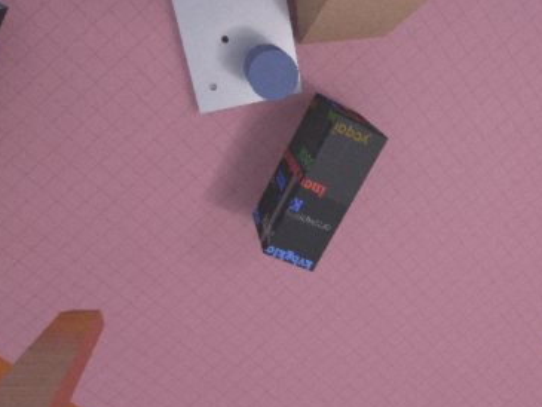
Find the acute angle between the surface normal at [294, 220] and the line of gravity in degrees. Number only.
0

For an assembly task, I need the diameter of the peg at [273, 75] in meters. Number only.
0.032

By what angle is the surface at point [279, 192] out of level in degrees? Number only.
90

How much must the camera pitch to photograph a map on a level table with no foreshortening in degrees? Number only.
24

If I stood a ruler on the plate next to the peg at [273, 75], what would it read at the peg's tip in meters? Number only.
0.032

